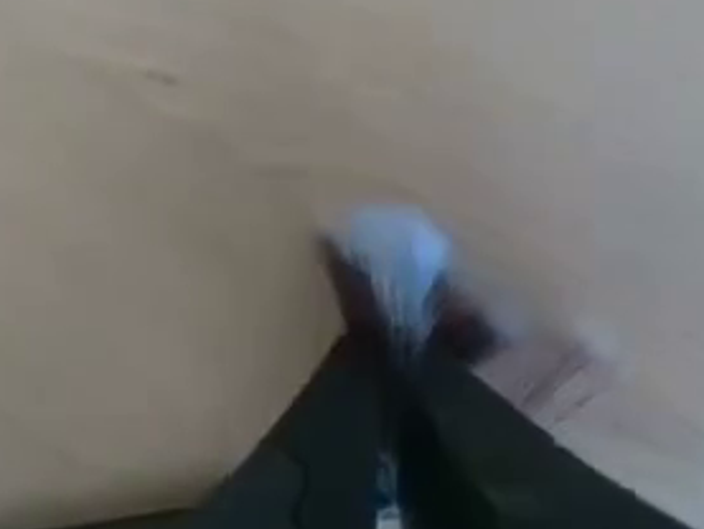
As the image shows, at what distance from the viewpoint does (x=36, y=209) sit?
99 millimetres

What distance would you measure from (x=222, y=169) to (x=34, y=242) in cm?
2.5

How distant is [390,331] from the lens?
0.106 m

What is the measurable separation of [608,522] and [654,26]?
6.2cm

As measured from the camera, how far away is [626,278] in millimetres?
106

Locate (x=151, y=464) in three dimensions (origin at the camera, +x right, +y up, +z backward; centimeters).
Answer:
(-2.6, -2.6, -10.7)

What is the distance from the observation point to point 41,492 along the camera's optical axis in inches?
4.21

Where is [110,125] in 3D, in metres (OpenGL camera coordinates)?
(-0.029, 0.017, -0.098)

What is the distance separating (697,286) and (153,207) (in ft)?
0.226

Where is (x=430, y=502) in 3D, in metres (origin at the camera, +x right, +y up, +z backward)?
(0.008, -0.024, -0.084)

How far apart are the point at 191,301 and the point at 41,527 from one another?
0.122 ft

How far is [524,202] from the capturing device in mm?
103

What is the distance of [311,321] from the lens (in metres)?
0.105

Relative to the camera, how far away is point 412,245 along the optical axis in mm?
104

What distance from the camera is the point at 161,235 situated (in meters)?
0.101

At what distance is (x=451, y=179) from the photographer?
0.335ft

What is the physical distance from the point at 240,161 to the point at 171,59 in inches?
0.57

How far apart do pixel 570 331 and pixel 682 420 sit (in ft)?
0.065
